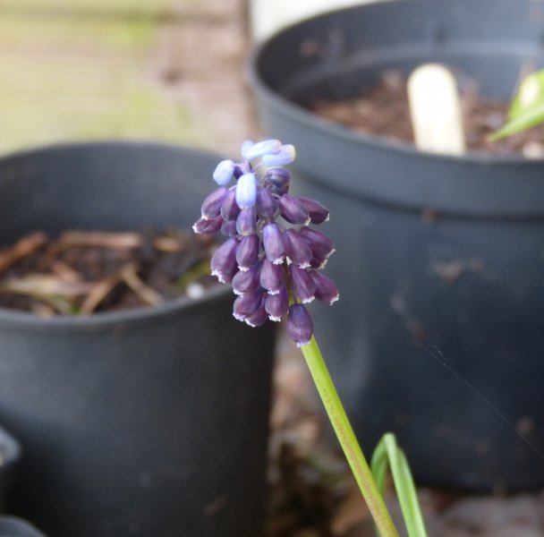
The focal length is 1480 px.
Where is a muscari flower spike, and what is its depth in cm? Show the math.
Position in the image: (267, 240)
Endpoints: (242, 143), (298, 345)
Span in the image = sqrt((298 - 242)**2 + (345 - 143)**2) = 210 px
Actual span ~ 3.4 cm
Distance = focal length * actual span / span in the image = 1480 * 3.4 / 210 = 24.0 cm
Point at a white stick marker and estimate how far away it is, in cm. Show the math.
Position in the image: (436, 110)
Endpoints: (426, 63), (446, 153)
Span in the image = sqrt((446 - 426)**2 + (153 - 63)**2) = 92 px
Actual span ~ 2.9 cm
Distance = focal length * actual span / span in the image = 1480 * 2.9 / 92 = 46.7 cm
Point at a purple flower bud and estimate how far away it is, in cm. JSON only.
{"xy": [299, 325], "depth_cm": 24.0}
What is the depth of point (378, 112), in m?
0.55
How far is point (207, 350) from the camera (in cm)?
39.4
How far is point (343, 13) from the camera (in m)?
0.56
